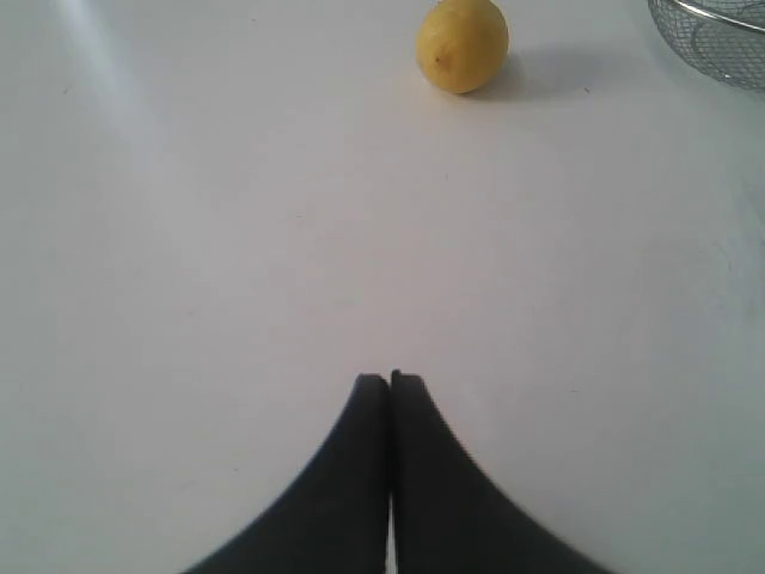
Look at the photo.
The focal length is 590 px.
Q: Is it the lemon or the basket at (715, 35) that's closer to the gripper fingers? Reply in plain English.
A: I'd say the lemon.
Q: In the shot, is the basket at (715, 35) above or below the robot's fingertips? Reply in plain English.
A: The basket at (715, 35) appears above the robot's fingertips in the shot.
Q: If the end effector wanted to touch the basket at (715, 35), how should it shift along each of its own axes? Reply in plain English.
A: It's 7.7 inches to the right, 2.9 inches up and 10.8 inches forward in the gripper's frame.
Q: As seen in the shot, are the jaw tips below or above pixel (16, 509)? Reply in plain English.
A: In the shot, the jaw tips are above pixel (16, 509).
